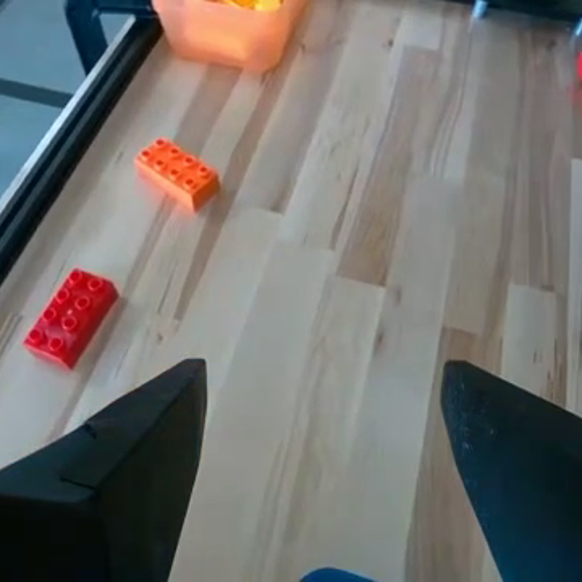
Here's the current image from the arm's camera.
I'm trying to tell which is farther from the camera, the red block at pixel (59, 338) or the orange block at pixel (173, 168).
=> orange block
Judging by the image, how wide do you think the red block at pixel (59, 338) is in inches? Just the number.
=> 1.4
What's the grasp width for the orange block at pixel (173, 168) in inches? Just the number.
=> 1.4
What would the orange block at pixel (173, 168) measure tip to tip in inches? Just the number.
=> 2.6
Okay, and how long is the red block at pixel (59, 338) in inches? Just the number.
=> 2.5
